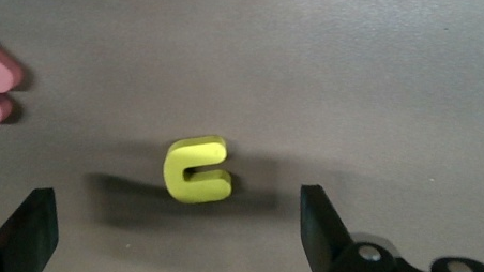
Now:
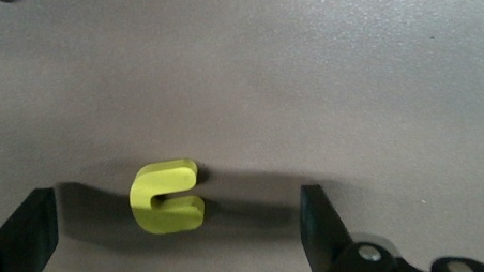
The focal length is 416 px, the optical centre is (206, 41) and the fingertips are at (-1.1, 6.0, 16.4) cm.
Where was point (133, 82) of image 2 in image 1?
[166, 64]
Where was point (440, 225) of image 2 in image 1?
[441, 215]
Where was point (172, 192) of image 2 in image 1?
[203, 165]
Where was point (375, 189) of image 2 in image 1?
[381, 176]
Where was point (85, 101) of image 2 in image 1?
[122, 80]
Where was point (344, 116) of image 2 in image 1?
[359, 101]
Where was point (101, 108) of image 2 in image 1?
[136, 87]
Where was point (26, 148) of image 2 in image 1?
[66, 122]
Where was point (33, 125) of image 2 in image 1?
[74, 101]
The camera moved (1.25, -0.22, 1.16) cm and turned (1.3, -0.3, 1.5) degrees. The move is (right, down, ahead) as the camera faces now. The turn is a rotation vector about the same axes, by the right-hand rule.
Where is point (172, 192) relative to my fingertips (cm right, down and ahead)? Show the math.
Match in image 1: (203, 165)
Lens distortion: small
With the camera's turn undone = (203, 165) rotated by (-1.3, 0.3, -1.5) degrees = (209, 175)
Parallax in x = 209 - 172 = 37 px
Pixels from centre = 209 - 206 = 3 px
Depth = (focal length * move right - pixels from centre * move ahead) / parallax = (416 * 1.25 - 3 * 1.16) / 37 = (520 - 3.48) / 37 = 516.52 / 37 = 14.0 cm
Right of the camera = (x - centre x) * depth / focal length = (172 - 206) * 14.0 / 416 = -1.1 cm
Down from the camera = (y - centre y) * depth / focal length = (192 - 41) * 14.0 / 416 = 5.1 cm
From the fingertips = (right, down, depth) - fingertips = (-1.1, 5.1, 14.0) - (-1.1, 6.0, 16.4) = (0.0, -0.9, -2.4) cm
Would closing now pinch that exact spot? maybe
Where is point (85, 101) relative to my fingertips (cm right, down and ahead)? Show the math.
Match in image 1: (122, 80)
Lens distortion: small
With the camera's turn undone = (122, 80) rotated by (-1.3, 0.3, -1.5) degrees = (125, 92)
Parallax in x = 125 - 85 = 40 px
Pixels from centre = 125 - 206 = -81 px
Depth = (focal length * move right - pixels from centre * move ahead) / parallax = (416 * 1.25 - (-81) * 1.16) / 40 = (520 - (-93.96)) / 40 = 613.96 / 40 = 15.3 cm
Right of the camera = (x - centre x) * depth / focal length = (85 - 206) * 15.3 / 416 = -4.5 cm
Down from the camera = (y - centre y) * depth / focal length = (101 - 41) * 15.3 / 416 = 2.2 cm
From the fingertips = (right, down, depth) - fingertips = (-4.5, 2.2, 15.3) - (-1.1, 6.0, 16.4) = (-3.4, -3.8, -1.1) cm
Would closing now pinch that exact spot? no
